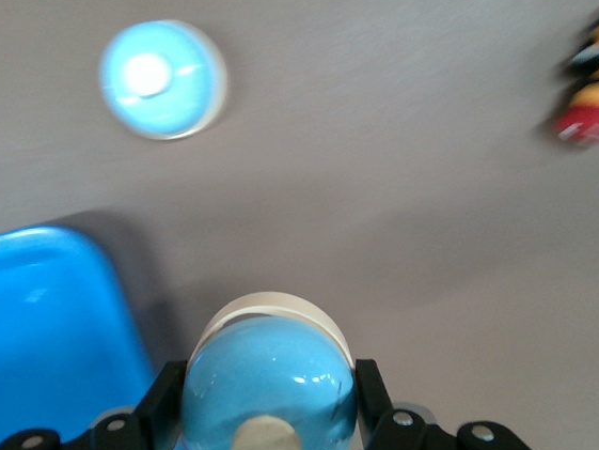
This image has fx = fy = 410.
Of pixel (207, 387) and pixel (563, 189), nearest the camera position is pixel (207, 387).
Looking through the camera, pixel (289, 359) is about 12.4 centimetres away.
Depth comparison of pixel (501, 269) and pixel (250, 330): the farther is pixel (501, 269).
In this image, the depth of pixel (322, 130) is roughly 25.1 centimetres.
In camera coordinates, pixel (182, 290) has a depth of 27.1 centimetres.
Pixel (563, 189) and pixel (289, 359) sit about 22.8 centimetres from each other.
